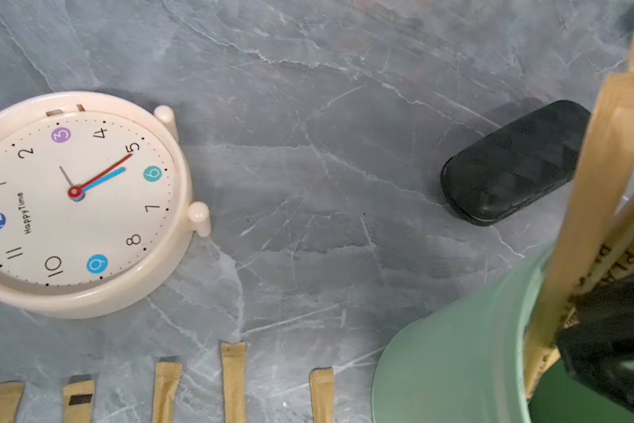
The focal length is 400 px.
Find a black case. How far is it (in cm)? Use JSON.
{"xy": [516, 158], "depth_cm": 30.1}
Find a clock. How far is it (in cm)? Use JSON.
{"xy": [68, 203], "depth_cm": 22.8}
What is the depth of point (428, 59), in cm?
37.4
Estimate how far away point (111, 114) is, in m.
0.254
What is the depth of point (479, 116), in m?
0.360
